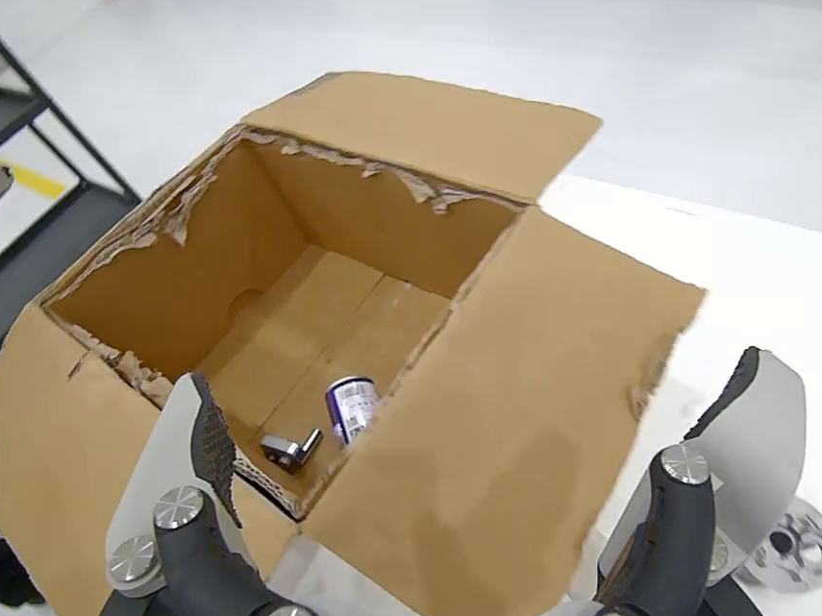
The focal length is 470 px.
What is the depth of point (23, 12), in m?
3.273
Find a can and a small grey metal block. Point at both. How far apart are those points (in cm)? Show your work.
Can: at (350, 409), depth ≈ 36.8 cm
Small grey metal block: at (289, 450), depth ≈ 39.0 cm
Difference in the image plane ≈ 6.6 cm
Depth difference = 39.0 - 36.8 = 2.2 cm
Distance = sqrt(difference in the image plane^2 + depth difference^2) = sqrt(6.6^2 + 2.2^2) = 7.0 cm
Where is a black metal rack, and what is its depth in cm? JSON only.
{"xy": [10, 263], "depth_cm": 127.8}
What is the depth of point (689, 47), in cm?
173.7
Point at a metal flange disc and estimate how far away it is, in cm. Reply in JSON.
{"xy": [793, 550], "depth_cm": 26.8}
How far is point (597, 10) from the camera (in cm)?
200.1
